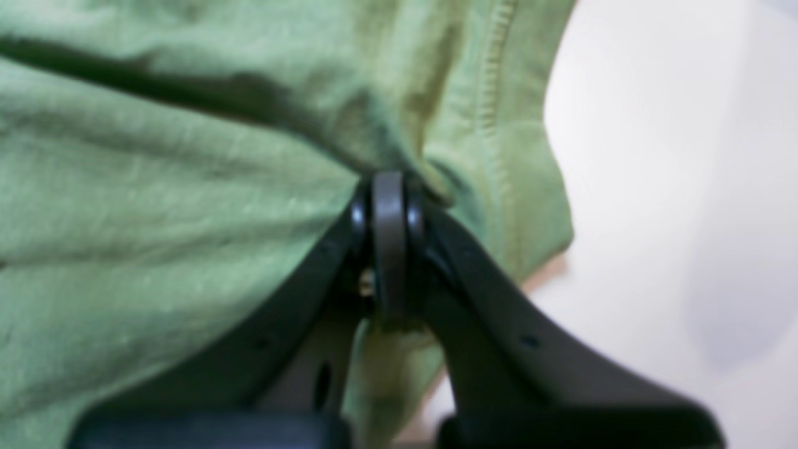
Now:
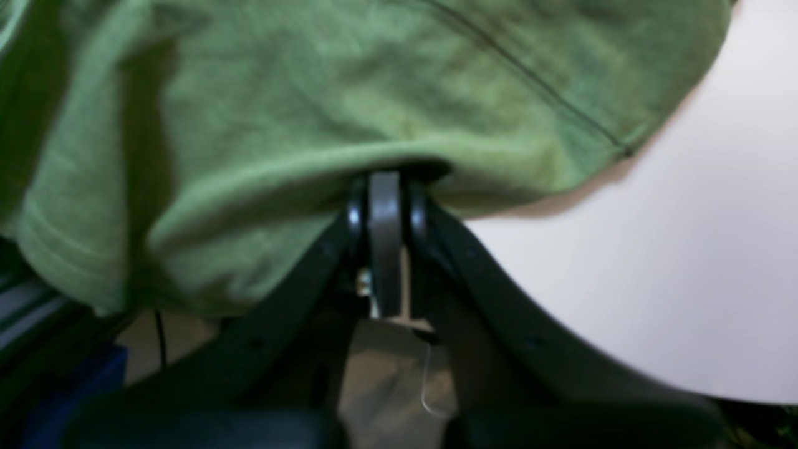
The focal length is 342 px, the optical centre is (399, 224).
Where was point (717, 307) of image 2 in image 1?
out of view
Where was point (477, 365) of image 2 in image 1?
on the gripper
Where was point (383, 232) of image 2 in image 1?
moved
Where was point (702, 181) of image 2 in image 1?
out of view
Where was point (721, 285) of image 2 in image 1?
out of view
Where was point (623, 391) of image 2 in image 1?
on the gripper
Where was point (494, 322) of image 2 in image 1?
on the gripper
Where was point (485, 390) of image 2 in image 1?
on the gripper
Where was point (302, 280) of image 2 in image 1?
on the gripper
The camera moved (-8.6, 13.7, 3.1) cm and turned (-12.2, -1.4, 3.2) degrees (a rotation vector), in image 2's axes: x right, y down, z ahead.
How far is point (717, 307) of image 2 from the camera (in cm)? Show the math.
Match in image 1: out of view, so can't triangulate
Depth by eye ≈ 13.6 cm
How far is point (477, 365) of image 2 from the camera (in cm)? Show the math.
Match in image 1: it moves with the camera, so can't triangulate
Depth by eye ≈ 6.8 cm
